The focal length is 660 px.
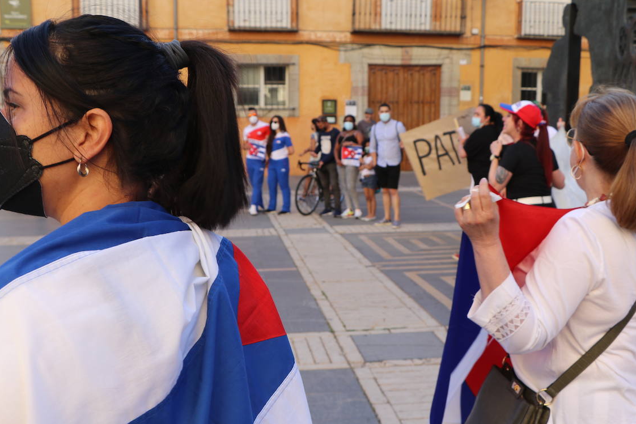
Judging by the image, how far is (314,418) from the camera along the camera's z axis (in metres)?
3.51

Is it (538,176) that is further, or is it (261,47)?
(261,47)

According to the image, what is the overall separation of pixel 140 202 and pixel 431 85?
63.6ft

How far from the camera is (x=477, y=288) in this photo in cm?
209

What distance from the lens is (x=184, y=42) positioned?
1.32m

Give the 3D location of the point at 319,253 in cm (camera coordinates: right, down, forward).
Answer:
(2, 51, 803)

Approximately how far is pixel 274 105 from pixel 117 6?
17.9m

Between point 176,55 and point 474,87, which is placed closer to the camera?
point 176,55

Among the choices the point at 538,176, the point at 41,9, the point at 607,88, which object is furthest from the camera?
the point at 41,9

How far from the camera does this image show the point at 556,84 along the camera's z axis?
21.3 ft

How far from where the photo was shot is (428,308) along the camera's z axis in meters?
5.66

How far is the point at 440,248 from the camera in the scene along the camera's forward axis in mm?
8371

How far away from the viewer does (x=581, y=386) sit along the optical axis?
176 cm

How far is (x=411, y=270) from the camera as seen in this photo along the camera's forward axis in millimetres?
7139

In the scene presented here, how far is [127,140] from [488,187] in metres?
0.90

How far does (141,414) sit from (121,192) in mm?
437

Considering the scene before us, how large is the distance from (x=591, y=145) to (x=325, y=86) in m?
17.7

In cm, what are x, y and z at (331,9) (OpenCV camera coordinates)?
(40, -587, 1916)

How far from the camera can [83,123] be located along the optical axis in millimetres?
1190

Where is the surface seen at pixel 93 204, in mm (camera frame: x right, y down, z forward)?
(-424, -14, 1239)

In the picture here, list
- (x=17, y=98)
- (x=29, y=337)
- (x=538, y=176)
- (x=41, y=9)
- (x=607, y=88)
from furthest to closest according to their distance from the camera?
(x=41, y=9) → (x=538, y=176) → (x=607, y=88) → (x=17, y=98) → (x=29, y=337)

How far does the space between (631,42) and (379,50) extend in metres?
14.6

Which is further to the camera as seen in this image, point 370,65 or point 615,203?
point 370,65
